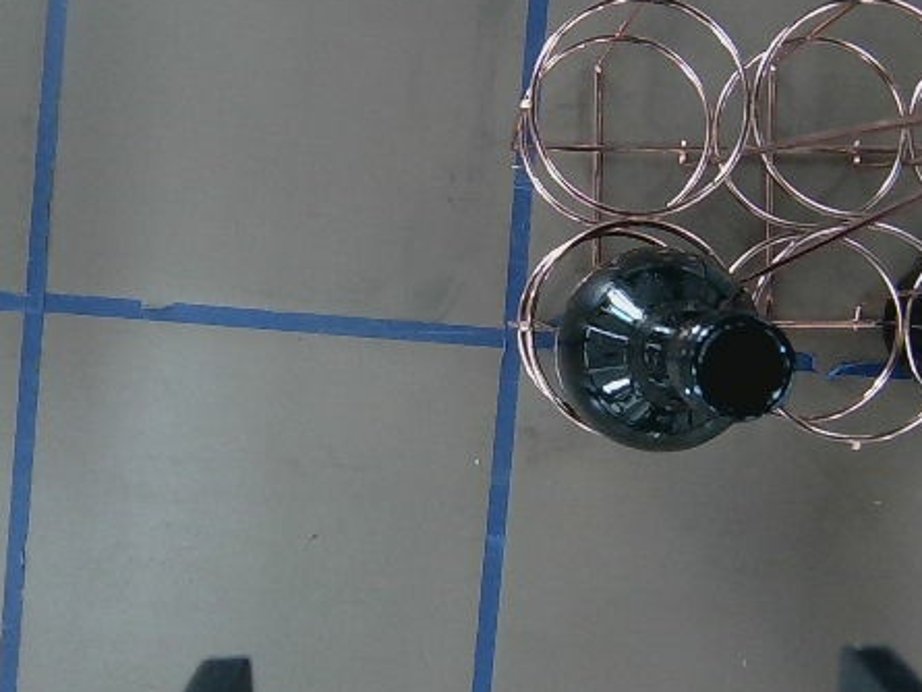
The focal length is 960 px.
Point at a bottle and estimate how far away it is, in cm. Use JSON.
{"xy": [668, 359], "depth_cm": 26.8}
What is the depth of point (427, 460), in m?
0.49
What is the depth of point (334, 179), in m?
0.49
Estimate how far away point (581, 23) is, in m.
0.48
